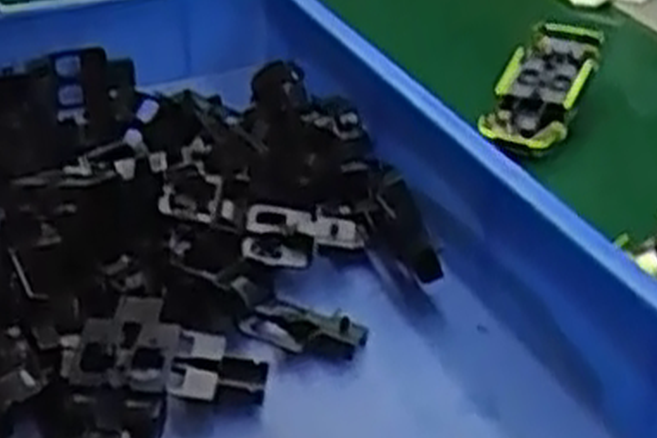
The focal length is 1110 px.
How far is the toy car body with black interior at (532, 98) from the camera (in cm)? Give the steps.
Opposite edges: (573, 24), (510, 152)
Physical span ≈ 10.2 cm
Span in pixels = √((573 - 510)² + (152 - 24)²) = 143 px
Distance = focal length × physical span / span in pixels = 1110 × 10.2 / 143 = 79.2 cm
